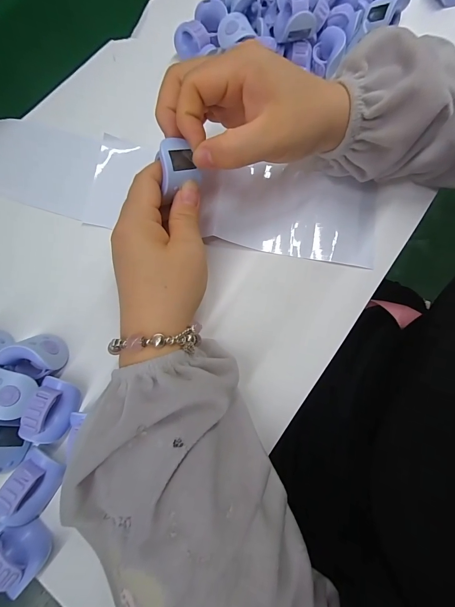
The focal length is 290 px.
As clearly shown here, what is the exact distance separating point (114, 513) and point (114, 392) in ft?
0.203

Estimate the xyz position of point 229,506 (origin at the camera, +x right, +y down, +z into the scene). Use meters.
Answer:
(0.001, 0.100, 0.145)

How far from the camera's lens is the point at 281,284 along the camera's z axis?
249 millimetres

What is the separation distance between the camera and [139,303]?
0.568 ft

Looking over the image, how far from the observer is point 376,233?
255 millimetres

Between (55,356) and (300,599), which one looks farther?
(55,356)

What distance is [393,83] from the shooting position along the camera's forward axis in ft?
0.621

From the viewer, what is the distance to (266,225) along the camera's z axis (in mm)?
256

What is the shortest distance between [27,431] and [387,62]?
336 millimetres

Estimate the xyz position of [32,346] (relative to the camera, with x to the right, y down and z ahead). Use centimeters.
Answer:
(-13.7, 3.0, 20.2)

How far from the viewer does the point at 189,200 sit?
0.665 feet

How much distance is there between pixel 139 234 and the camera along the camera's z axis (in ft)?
0.570

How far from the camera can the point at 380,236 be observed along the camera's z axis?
0.254 meters

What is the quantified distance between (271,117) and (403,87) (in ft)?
0.272

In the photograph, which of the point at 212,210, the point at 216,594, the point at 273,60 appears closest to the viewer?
the point at 216,594

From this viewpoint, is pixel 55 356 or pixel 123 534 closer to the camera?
pixel 123 534

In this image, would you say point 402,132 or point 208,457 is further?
point 402,132

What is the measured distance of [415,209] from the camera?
0.857 feet

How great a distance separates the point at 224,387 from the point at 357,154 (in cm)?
19.3

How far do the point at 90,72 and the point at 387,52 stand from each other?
0.288 meters

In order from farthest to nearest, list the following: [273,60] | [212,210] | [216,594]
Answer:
[212,210]
[273,60]
[216,594]

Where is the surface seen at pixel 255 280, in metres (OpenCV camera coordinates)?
(0.024, -0.020, 0.250)

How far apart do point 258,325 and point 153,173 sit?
0.450 ft
